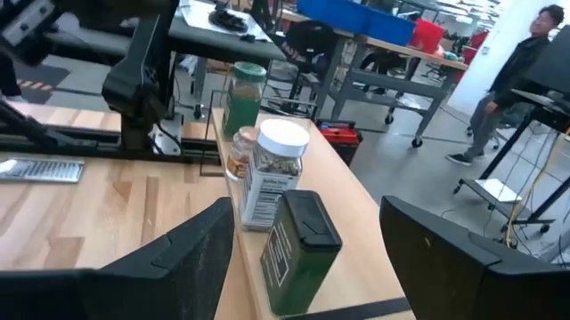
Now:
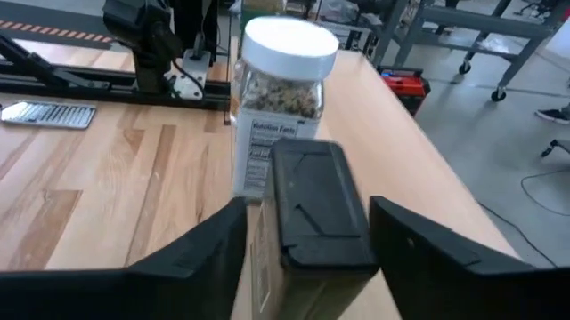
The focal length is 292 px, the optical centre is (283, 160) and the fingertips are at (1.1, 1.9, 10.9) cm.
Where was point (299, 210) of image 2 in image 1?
[304, 223]
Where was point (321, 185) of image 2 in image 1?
[311, 212]
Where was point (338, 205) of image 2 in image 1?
[320, 221]
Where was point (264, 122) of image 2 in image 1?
[269, 178]
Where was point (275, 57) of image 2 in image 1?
[278, 145]
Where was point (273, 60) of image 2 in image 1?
[277, 147]
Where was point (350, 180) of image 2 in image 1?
[324, 209]
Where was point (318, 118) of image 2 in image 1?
[299, 176]
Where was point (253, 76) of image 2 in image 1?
[263, 153]
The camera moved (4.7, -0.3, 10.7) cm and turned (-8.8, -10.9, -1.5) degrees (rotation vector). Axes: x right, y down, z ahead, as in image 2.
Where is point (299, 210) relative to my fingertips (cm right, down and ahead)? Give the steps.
Same point in image 1: (304, 223)
Lens distortion: small
With the camera's turn undone = (304, 223) rotated by (8.8, 10.9, 1.5) degrees = (359, 180)
Shift in x = 359 - 299 = 60 px
Pixels from centre = 359 - 283 = 76 px
Depth = (focal length * move right - pixels from centre * move ahead) / shift = (292 * 4.7 - 76 * 10.7) / 60 = (1372.4 - 813.2) / 60 = 559.2 / 60 = 9.3 cm
Right of the camera = (x - centre x) * depth / focal length = (299 - 283) * 9.3 / 292 = 0.5 cm
Down from the camera = (y - centre y) * depth / focal length = (210 - 160) * 9.3 / 292 = 1.6 cm
From the fingertips = (right, down, depth) - fingertips = (0.5, 1.6, 9.3) - (1.1, 1.9, 10.9) = (-0.6, -0.3, -1.6) cm
If I closed now, would that point be between the fingertips? yes
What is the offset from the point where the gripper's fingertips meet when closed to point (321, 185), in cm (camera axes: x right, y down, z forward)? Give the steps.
Same point in image 1: (311, 212)
Lens distortion: small
With the camera's turn undone = (311, 212) rotated by (8.8, 10.9, 1.5) degrees = (367, 169)
Shift in x = 367 - 321 = 46 px
Pixels from centre = 367 - 283 = 84 px
Depth = (focal length * move right - pixels from centre * move ahead) / shift = (292 * 4.7 - 84 * 10.7) / 46 = (1372.4 - 898.8) / 46 = 473.6 / 46 = 10.3 cm
Right of the camera = (x - centre x) * depth / focal length = (321 - 283) * 10.3 / 292 = 1.3 cm
Down from the camera = (y - centre y) * depth / focal length = (185 - 160) * 10.3 / 292 = 0.9 cm
From the fingertips = (right, down, depth) - fingertips = (1.3, 0.9, 10.3) - (1.1, 1.9, 10.9) = (0.2, -1.0, -0.6) cm
If I closed now, would that point be between the fingertips? maybe
